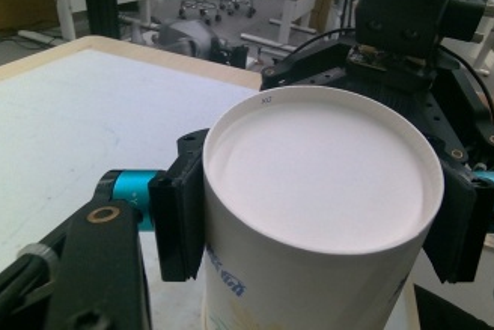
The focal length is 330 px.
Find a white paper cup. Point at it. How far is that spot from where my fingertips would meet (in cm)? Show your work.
Where the fingertips would meet: pixel (305, 170), depth ≈ 11.4 cm
White paper cup: pixel (323, 169), depth ≈ 8.5 cm
Forward = object depth - fingertip depth = 8.5 - 11.4 = -2.9 cm
Right of the fingertips ≈ 0.2 cm
Down from the fingertips ≈ -0.2 cm
Distance = sqrt(forward^2 + right^2 + down^2) = sqrt((-2.9)^2 + 0.2^2 + (-0.2)^2) = 2.9 cm
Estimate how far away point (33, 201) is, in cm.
27.1
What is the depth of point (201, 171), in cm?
8.7
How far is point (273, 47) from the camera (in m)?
2.617
